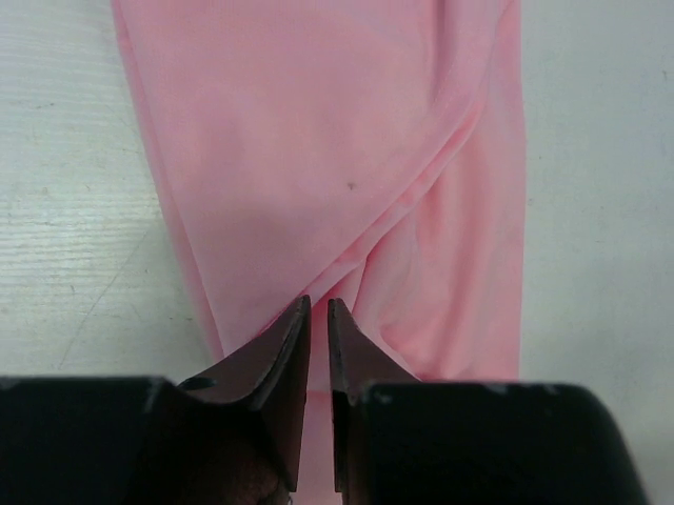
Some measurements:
The fingertips would draw level with the pink cloth near [317, 158] after a forward move of 0.076 metres.
